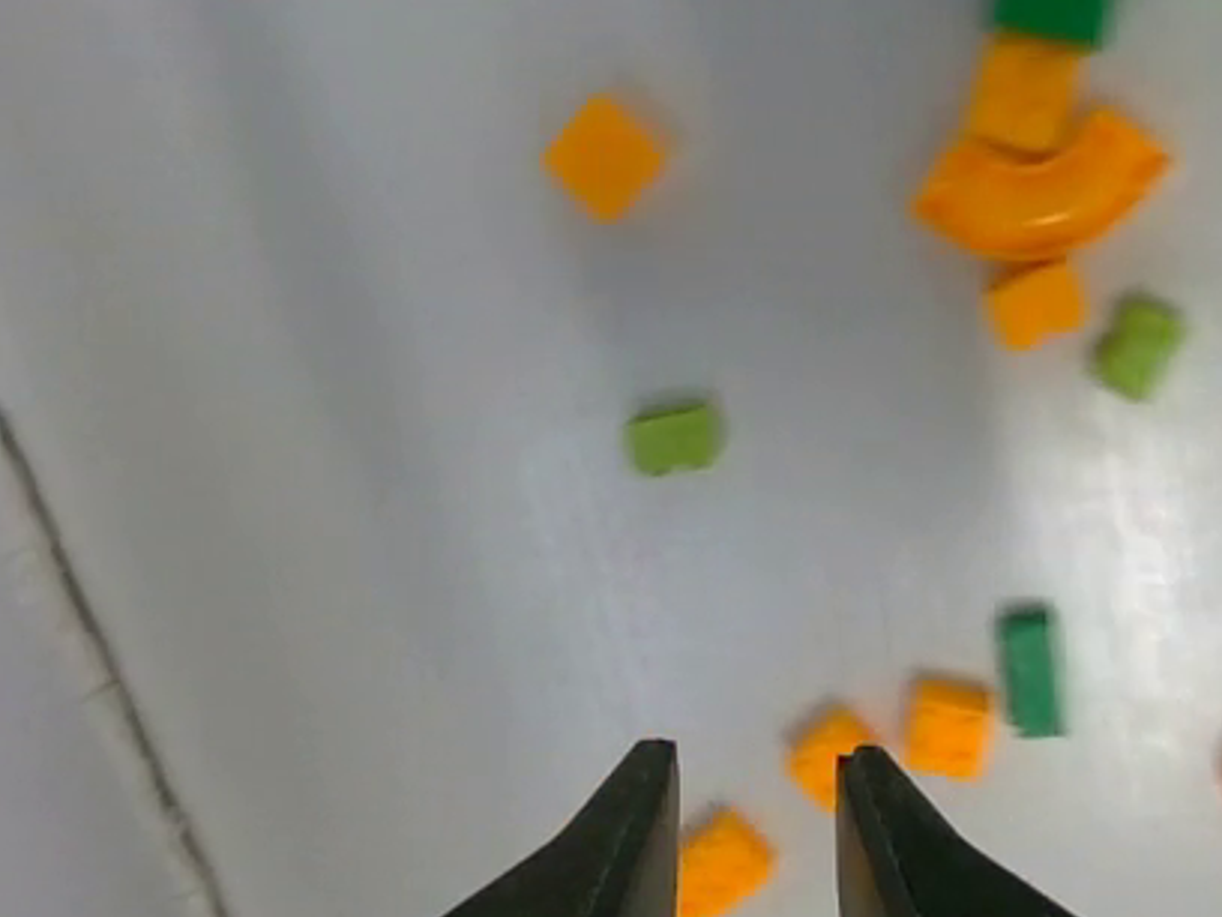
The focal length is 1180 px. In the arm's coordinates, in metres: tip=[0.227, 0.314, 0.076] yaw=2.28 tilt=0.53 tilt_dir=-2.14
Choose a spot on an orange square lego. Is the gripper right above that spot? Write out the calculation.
Orange square lego: at (606, 157)
Spot straight below the gripper: (834, 552)
Offset right in the picture ≈ -0.041 m
Offset up in the picture ≈ 0.073 m
Picture right, in the arm's axes = (cos(yaw), sin(yaw)) = (cos(2.28), sin(2.28)) = (-0.651, 0.759)
Picture up, in the arm's axes = (-sin(yaw), cos(yaw)) = (-0.759, -0.651)
Move = offset right × picture right + offset up × picture up = -0.041 × (-0.651, 0.759) + 0.073 × (-0.759, -0.651) = (-0.029, -0.079) m
New position = tip + move = (0.227, 0.314) + (-0.029, -0.079) = (0.198, 0.235) m
Length of the move = √((-0.029)² + (-0.079)²) = 0.084 m
Lined up (within 0.02 m)? 0.084 ≥ 0.02, so no
